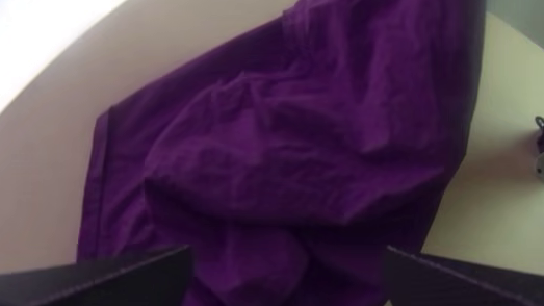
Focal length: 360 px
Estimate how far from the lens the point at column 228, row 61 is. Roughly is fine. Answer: ~39 cm.
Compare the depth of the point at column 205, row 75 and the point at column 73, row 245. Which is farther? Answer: The point at column 205, row 75.
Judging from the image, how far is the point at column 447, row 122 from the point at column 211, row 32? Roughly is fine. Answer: ~33 cm.
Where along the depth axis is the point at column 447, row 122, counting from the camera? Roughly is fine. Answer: ~28 cm.
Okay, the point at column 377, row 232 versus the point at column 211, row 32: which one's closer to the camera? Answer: The point at column 377, row 232.
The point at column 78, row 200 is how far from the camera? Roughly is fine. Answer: ~35 cm.
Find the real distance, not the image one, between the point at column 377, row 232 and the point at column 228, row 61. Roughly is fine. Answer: ~24 cm.
